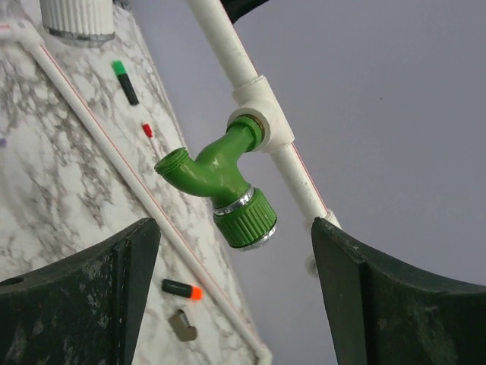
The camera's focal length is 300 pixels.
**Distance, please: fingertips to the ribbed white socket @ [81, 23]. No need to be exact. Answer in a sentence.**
I'd put it at 14 cm.

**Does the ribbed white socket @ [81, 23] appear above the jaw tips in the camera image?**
Yes.

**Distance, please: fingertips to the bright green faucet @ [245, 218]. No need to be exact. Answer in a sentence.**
I'd put it at 3 cm.

